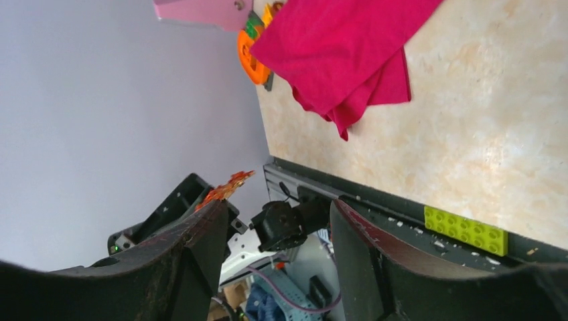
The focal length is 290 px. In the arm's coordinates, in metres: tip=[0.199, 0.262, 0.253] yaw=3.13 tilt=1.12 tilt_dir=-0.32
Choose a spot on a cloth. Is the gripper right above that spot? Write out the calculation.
Cloth: pixel (330, 43)
Where the gripper would land: (533, 116)
Error right in the image ≈ -0.248 m
Error up in the image ≈ 0.015 m
Image right, in the arm's axes = (cos(yaw), sin(yaw)) = (cos(3.13), sin(3.13)) = (-1.000, 0.012)
Image up, in the arm's axes = (-sin(yaw), cos(yaw)) = (-0.012, -1.000)
Move = error right × image right + error up × image up = -0.248 × (-1.000, 0.012) + 0.015 × (-0.012, -1.000) = (0.248, -0.018) m
Target = tip + move = (0.199, 0.262) + (0.248, -0.018) = (0.447, 0.244) m
Length of the move = √(0.248² + (-0.018)²) = 0.249 m
Lined up (within 0.02 m)? 0.249 ≥ 0.02, so no
